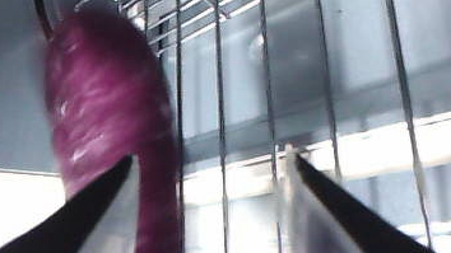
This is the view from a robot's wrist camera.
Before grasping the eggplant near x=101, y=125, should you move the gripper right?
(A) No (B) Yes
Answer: A
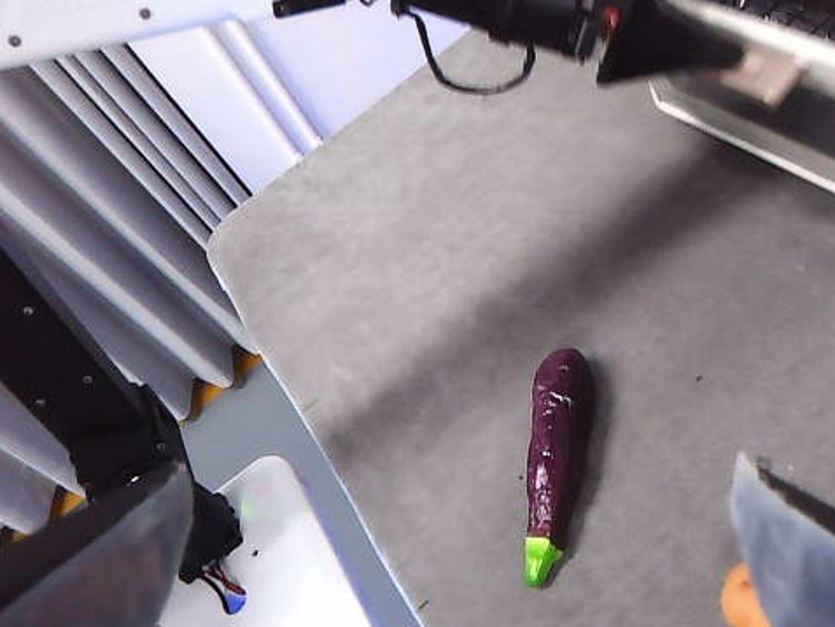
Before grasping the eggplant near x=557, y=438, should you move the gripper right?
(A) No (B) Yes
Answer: B
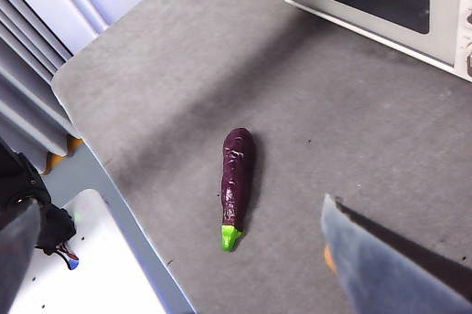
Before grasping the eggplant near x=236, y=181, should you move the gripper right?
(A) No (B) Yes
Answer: B
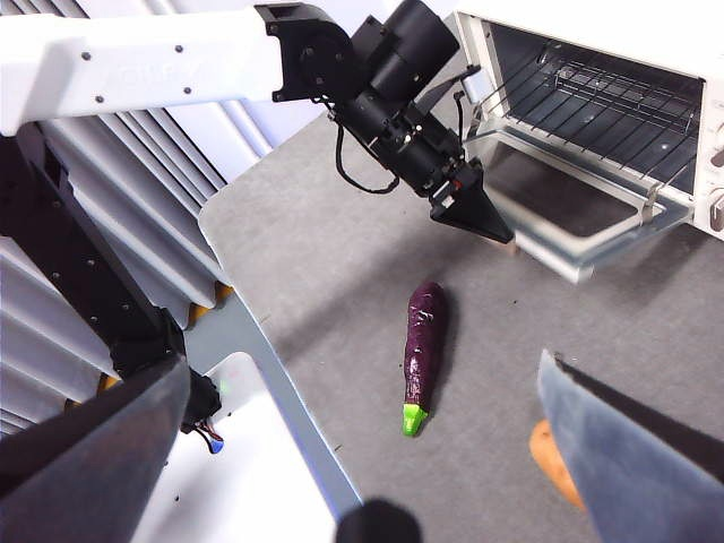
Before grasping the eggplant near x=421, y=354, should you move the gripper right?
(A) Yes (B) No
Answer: A
